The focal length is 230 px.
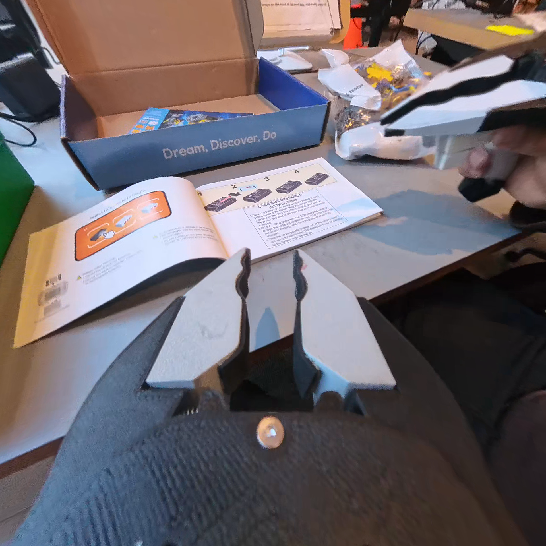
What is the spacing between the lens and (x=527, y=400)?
213 millimetres

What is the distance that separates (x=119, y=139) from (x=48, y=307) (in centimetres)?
17.6

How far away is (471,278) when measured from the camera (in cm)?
34.1

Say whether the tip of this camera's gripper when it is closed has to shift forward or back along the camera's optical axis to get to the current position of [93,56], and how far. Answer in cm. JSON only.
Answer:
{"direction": "forward", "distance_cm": 19.5}

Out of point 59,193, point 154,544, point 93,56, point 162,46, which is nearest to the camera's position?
point 154,544

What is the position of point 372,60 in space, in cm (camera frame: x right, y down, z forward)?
(17.3, -37.1, 40.0)

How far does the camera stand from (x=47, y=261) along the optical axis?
20.9cm

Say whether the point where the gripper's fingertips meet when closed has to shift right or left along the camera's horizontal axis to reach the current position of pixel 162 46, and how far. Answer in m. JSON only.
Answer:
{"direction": "left", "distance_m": 0.180}

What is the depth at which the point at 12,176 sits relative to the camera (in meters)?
0.241

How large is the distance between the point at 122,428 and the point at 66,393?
5.92 inches

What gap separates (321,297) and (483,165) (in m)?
0.250

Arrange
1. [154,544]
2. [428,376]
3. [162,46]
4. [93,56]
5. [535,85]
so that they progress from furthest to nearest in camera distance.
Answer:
[162,46] > [93,56] > [535,85] > [428,376] > [154,544]

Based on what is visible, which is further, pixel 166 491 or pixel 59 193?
pixel 59 193

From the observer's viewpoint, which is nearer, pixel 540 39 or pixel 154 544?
pixel 154 544

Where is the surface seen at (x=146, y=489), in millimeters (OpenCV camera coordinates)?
(-23, 40, 42)

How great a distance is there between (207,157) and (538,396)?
0.430m

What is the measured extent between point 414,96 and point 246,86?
37.8 centimetres

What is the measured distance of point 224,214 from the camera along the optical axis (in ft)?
0.830

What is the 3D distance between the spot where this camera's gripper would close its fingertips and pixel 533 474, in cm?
23.4

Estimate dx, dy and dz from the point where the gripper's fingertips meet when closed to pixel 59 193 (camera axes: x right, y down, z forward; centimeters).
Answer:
(-25.1, -7.9, 11.8)

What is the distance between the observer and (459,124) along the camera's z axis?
6.88 inches

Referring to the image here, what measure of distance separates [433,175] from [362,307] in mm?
344

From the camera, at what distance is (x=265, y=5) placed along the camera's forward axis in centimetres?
45.5

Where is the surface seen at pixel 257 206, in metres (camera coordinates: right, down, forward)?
(-0.018, -0.078, 0.268)

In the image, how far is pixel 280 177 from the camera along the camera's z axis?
0.304 m

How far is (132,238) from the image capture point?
7.86 inches

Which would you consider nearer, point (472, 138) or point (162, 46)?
point (472, 138)
